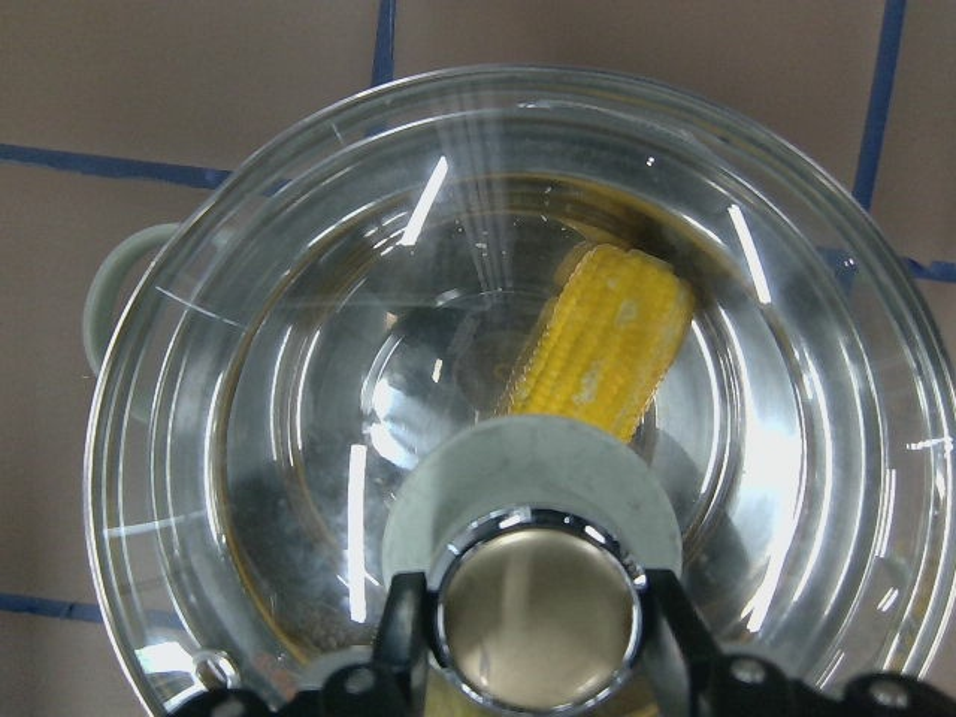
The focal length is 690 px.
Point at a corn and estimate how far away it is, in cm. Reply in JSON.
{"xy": [614, 344], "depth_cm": 25.7}
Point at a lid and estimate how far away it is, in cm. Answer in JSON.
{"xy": [284, 372], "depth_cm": 25.6}
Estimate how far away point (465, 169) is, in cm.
21.4
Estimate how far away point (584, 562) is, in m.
0.137
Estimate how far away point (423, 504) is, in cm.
16.2
